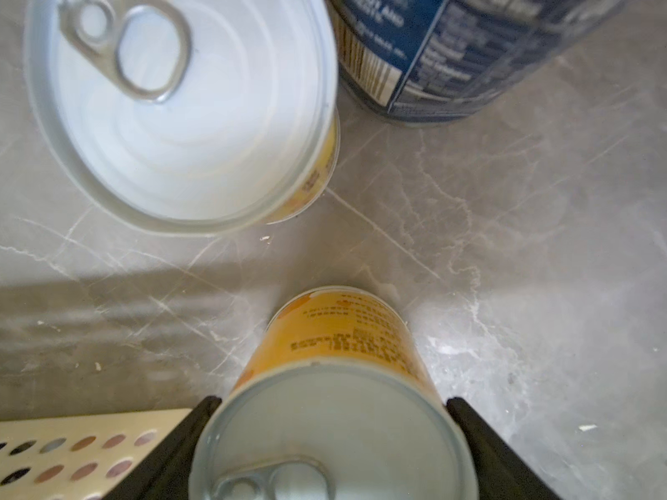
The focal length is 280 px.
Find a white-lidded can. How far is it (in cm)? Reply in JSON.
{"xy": [183, 94], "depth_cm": 7.1}
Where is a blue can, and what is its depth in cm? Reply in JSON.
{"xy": [430, 58], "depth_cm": 7.2}
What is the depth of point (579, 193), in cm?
13.1
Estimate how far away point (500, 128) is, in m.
0.128
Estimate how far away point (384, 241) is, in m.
0.137
